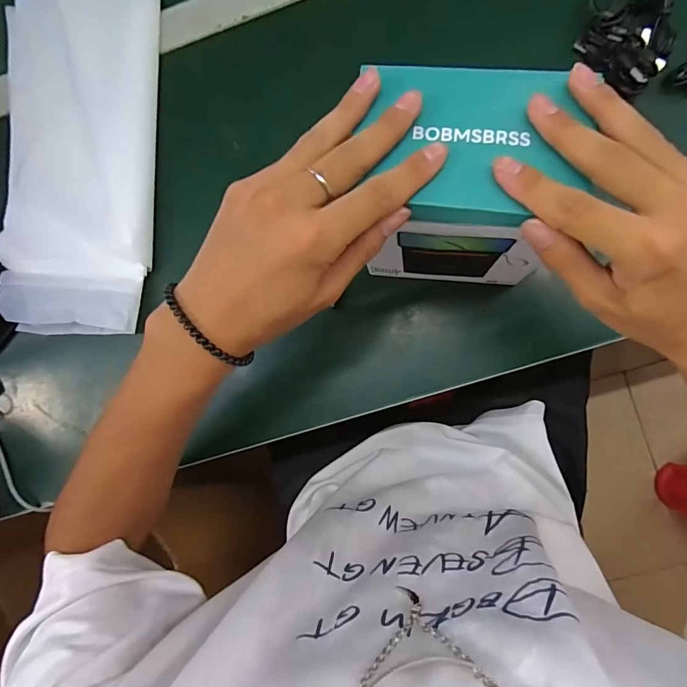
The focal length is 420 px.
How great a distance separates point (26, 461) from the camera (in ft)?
1.408

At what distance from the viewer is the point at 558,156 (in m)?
0.229

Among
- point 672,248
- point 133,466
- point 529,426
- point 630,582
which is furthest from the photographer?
point 630,582

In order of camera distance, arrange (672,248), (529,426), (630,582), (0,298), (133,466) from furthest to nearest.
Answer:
(630,582) → (529,426) → (0,298) → (133,466) → (672,248)

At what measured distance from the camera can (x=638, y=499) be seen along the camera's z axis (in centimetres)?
97.6

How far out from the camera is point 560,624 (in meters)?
0.228

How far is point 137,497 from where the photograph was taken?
311mm

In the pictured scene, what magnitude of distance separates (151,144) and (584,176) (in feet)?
1.268

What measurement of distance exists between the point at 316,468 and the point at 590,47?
1.737 feet

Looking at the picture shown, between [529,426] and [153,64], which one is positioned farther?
[529,426]

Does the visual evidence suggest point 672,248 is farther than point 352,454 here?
No

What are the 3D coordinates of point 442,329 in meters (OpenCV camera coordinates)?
(0.096, -0.011, 0.399)

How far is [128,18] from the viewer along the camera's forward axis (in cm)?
43.4

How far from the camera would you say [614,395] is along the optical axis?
97.2 centimetres

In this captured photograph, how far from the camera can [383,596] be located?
1.014 ft

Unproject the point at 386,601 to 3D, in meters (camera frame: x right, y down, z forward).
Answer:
(0.033, 0.194, 0.302)

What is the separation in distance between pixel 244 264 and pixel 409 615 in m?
0.260

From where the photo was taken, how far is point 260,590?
310 millimetres

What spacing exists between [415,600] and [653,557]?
100.3 centimetres

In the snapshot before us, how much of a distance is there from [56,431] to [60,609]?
0.639ft

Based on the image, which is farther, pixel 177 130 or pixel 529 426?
pixel 529 426

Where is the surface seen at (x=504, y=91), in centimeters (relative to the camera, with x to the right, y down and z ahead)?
(9.0, -13.9, 24.0)

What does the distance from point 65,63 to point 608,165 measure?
480 mm
